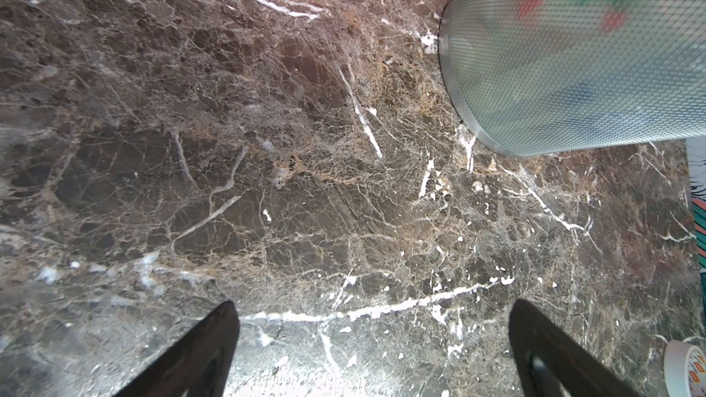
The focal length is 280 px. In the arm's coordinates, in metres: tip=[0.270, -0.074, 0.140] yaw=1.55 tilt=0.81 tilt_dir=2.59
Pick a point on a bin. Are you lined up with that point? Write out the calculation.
Bin: at (603, 60)
Spot straight below the gripper: (287, 264)
Offset right in the image ≈ 0.183 m
Offset up in the image ≈ 0.132 m
Image right, in the arm's axes = (cos(yaw), sin(yaw)) = (cos(1.55), sin(1.55)) = (0.021, 1.000)
Image up, in the arm's axes = (-sin(yaw), cos(yaw)) = (-1.000, 0.021)
Move = offset right · image right + offset up · image up = 0.183 · (0.021, 1.000) + 0.132 · (-1.000, 0.021) = (-0.128, 0.186) m
New position = tip + move = (0.270, -0.074) + (-0.128, 0.186) = (0.142, 0.112) m
Length of the move = √((-0.128)² + 0.186²) = 0.226 m
Lined up (within 0.02 m)? 0.226 ≥ 0.02, so no
